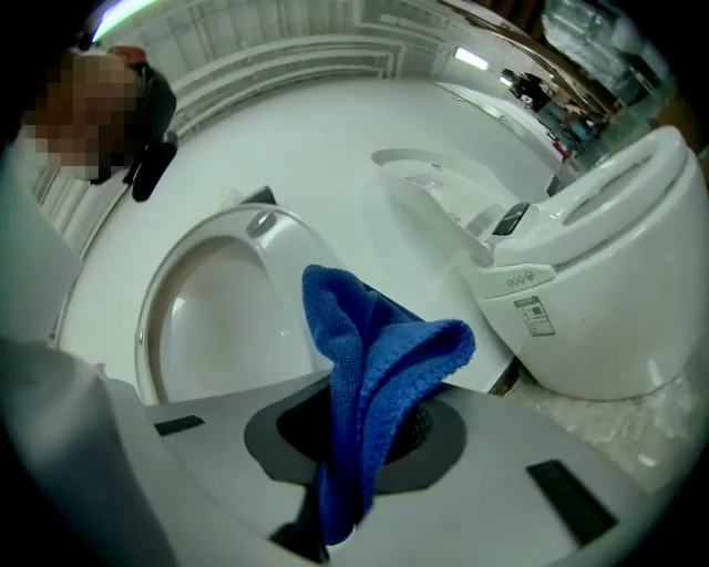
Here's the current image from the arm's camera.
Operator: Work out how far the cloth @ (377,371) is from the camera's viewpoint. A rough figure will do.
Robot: Around 7 cm
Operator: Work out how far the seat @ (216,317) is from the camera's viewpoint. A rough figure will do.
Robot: Around 16 cm
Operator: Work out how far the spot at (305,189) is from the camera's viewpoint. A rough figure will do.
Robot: Around 61 cm
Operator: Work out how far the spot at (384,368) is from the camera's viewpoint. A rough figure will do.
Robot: Around 7 cm
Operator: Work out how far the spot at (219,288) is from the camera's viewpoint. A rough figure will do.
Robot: Around 18 cm
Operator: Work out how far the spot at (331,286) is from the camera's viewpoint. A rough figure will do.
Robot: Around 10 cm
